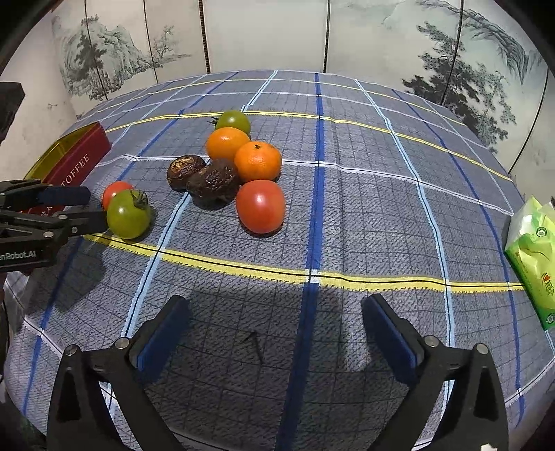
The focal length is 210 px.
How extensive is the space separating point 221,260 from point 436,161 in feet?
0.903

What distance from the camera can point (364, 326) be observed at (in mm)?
104

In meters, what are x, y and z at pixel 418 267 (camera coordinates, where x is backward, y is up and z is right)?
(-0.124, -0.022, 0.099)

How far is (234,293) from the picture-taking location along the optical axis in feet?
0.388

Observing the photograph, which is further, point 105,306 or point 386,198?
point 386,198

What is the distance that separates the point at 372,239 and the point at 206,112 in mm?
283

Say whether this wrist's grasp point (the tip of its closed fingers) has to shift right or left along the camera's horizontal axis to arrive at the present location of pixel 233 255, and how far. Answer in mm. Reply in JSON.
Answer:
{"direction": "left", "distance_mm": 28}

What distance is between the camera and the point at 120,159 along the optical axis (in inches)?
7.96

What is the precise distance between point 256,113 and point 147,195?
182mm

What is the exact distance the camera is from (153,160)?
200 mm

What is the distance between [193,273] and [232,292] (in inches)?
1.12

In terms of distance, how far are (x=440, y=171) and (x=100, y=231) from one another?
351 mm

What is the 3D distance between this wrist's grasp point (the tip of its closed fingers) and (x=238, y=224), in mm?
54

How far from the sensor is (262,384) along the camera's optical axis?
8.9 cm

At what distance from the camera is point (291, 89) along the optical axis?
0.327m

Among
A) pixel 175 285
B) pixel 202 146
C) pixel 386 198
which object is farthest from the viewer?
pixel 202 146

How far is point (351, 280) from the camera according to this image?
121 millimetres

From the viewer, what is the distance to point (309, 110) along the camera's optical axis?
263 mm

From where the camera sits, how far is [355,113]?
266 mm

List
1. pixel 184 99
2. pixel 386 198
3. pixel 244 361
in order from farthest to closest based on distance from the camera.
pixel 184 99
pixel 386 198
pixel 244 361

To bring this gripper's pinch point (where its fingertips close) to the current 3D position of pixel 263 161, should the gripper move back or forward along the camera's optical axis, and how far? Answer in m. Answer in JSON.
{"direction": "forward", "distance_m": 0.021}

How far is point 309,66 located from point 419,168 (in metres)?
0.764

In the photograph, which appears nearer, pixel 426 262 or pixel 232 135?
pixel 426 262

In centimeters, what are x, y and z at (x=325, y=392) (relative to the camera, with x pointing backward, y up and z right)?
(-8.5, -8.0, 2.5)

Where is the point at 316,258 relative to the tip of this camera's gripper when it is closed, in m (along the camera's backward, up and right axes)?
(-0.001, 0.023, 0.024)

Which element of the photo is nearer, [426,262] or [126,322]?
[126,322]

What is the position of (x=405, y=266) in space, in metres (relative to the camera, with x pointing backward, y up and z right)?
(-0.125, -0.021, 0.088)
